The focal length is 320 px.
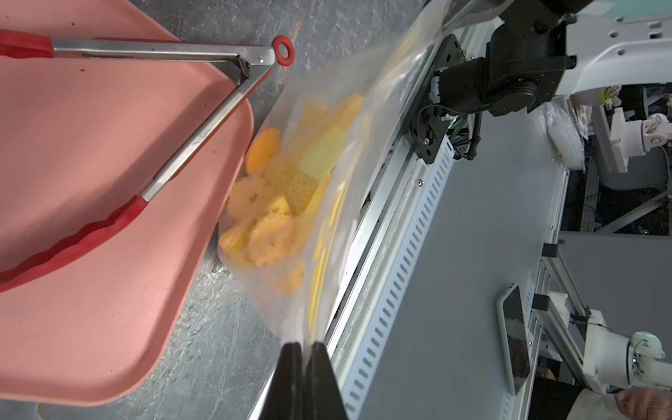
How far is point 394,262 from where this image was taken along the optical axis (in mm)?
394

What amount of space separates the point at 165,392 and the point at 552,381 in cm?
101.7

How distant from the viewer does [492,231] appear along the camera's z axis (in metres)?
0.574

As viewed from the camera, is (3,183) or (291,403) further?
(3,183)

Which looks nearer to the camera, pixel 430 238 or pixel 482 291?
pixel 430 238

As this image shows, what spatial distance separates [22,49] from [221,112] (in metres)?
0.111

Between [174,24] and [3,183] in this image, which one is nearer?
[3,183]

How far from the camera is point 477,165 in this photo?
1.774 ft

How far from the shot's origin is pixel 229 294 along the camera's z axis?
9.91 inches

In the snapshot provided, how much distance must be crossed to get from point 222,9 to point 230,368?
0.273 metres

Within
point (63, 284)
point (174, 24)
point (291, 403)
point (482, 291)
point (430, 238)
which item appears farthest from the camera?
point (482, 291)

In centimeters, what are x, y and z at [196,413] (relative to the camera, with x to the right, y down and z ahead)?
(-10.4, 13.9, 23.5)

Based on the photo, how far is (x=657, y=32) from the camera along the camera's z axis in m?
0.322

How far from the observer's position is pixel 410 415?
16.33 inches

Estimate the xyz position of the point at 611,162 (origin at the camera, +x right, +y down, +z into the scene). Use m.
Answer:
(0.916, -0.158, 1.171)

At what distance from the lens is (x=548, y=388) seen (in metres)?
0.907

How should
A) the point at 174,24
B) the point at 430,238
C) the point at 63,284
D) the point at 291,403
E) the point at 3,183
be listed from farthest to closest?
the point at 430,238
the point at 174,24
the point at 63,284
the point at 3,183
the point at 291,403

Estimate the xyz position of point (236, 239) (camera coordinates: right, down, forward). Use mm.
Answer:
(-71, 19, 220)

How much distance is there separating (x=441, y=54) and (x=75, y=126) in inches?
17.54

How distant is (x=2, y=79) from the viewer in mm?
152

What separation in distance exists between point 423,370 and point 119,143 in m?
0.415

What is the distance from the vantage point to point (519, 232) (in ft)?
2.143

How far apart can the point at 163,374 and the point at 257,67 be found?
8.61 inches
